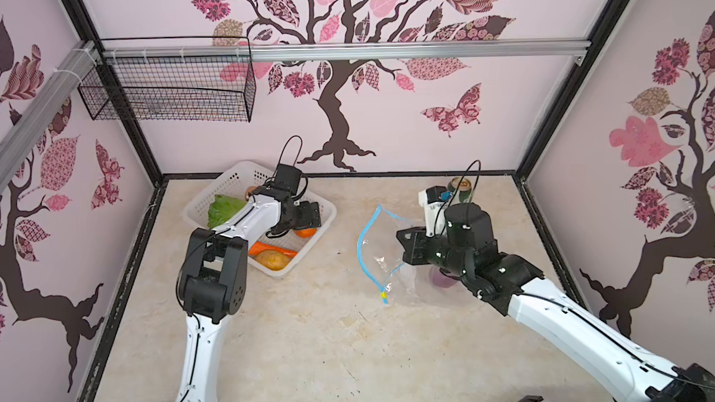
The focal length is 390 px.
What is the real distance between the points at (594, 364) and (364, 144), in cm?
86.9
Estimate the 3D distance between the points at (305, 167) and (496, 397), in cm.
81.8
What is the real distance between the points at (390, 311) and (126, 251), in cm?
76.3
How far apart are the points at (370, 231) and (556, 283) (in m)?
0.542
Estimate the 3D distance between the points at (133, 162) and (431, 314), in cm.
95.2
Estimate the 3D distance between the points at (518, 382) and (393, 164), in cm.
70.2
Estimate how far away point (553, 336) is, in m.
0.508
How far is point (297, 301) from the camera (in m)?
0.967
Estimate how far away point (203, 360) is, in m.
0.632
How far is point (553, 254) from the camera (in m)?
1.097
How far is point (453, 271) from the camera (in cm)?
65.4
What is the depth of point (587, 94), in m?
0.997
